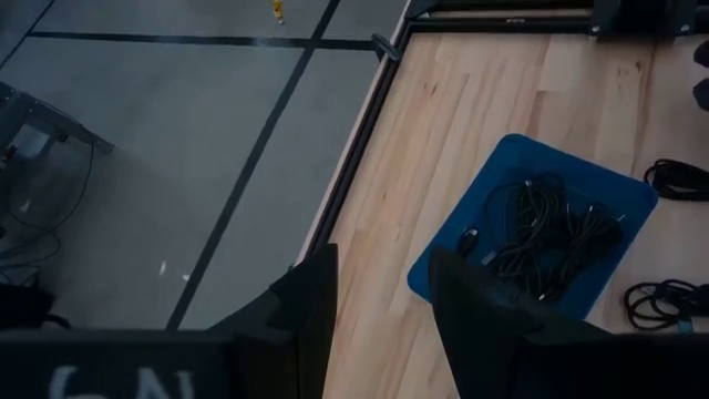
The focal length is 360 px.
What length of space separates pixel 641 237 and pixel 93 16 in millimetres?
4539

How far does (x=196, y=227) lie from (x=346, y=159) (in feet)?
5.019

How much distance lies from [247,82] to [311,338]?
2.426 metres

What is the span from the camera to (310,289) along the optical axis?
2.93 inches

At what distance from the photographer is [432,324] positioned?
1.598 ft

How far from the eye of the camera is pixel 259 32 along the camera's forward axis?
244.2cm

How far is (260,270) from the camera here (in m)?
1.652

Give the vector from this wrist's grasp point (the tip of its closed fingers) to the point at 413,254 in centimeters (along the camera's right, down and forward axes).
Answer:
(7.4, 5.7, 42.5)

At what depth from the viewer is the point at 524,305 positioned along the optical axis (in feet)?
0.227

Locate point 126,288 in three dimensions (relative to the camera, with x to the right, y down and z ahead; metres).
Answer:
(-1.225, 0.456, 1.891)

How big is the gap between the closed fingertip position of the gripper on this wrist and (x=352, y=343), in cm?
44.3

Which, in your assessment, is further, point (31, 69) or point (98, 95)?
point (31, 69)

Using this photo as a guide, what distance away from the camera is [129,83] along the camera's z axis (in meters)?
2.716

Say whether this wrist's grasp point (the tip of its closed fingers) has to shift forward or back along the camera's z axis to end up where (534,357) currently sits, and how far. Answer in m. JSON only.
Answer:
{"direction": "back", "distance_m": 0.053}

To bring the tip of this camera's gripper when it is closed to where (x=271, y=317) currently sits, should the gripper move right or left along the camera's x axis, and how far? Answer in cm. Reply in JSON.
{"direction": "left", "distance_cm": 2.5}

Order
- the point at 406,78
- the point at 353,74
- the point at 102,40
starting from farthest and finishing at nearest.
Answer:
1. the point at 102,40
2. the point at 353,74
3. the point at 406,78

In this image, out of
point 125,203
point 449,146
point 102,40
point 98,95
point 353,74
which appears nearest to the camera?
point 449,146

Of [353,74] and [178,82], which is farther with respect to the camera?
[178,82]

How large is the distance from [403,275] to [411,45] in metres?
0.454

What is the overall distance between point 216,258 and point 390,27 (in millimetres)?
1571

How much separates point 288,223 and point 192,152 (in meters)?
0.902

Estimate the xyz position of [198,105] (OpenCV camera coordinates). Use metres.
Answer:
(-1.031, -0.633, 2.326)

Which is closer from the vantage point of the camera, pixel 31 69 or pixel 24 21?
pixel 31 69

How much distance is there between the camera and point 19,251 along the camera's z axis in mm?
2323

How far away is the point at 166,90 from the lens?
2.522 metres

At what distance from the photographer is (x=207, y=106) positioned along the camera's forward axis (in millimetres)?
2290

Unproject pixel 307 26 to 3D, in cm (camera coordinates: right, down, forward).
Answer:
(-31.8, -113.6, 229.2)
